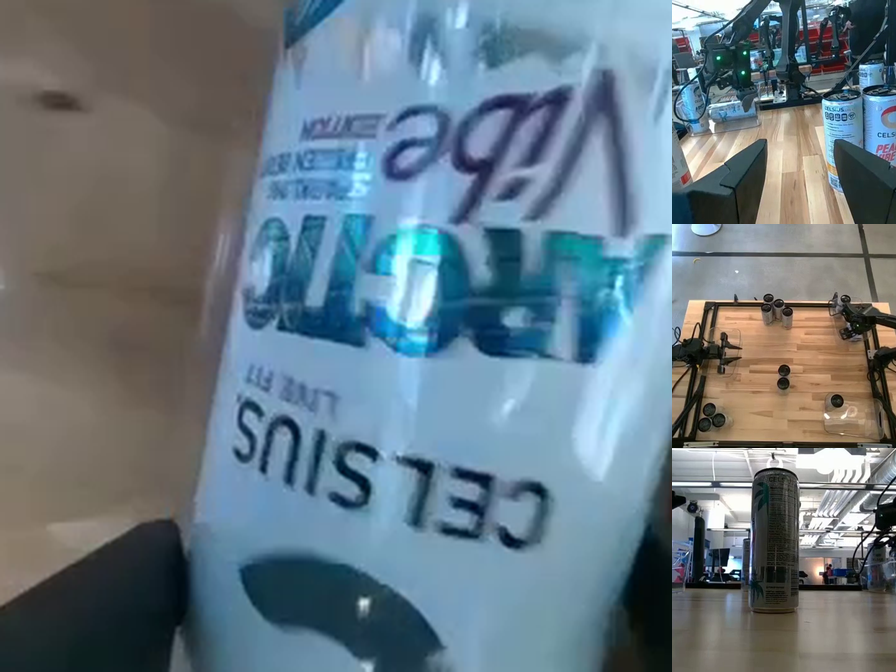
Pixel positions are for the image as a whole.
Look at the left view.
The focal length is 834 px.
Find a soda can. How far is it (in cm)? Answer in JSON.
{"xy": [443, 461], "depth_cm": 7.9}
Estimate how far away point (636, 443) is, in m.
0.08
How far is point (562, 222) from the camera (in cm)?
7.5
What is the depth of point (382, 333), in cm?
7.9
